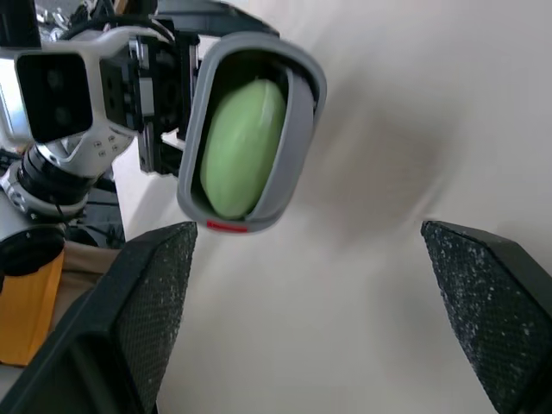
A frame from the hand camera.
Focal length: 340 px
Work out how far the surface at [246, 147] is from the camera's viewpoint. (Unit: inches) 4.0 in
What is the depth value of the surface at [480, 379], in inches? 2.9 in
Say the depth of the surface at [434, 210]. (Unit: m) 0.134 m
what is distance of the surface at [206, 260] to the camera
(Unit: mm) 266 mm
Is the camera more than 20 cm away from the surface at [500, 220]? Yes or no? no
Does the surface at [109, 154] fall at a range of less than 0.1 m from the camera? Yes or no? no
